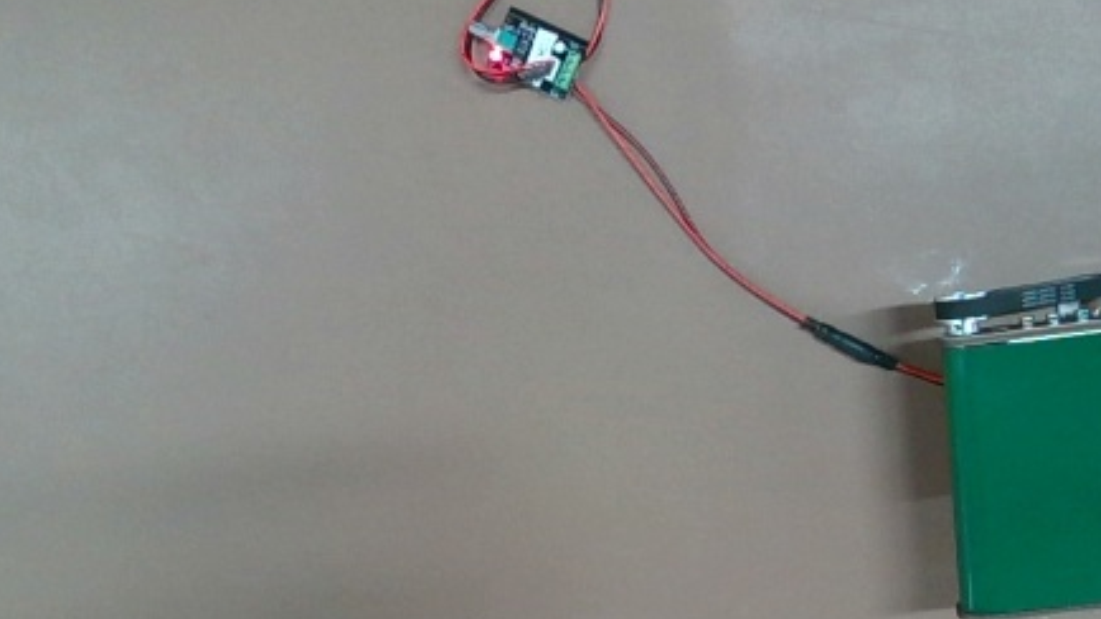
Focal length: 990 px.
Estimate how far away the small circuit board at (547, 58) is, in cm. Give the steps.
Physical span ≈ 5.1 cm
Opposite edges: (494, 34), (577, 72)
Span in the image = √((577 − 494)² + (72 − 34)²) = 91 px
Depth = focal length × physical span / span in the image = 990 × 5.1 / 91 = 55.5 cm
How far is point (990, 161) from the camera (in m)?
0.560
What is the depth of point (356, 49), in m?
0.561
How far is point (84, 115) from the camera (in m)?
0.573
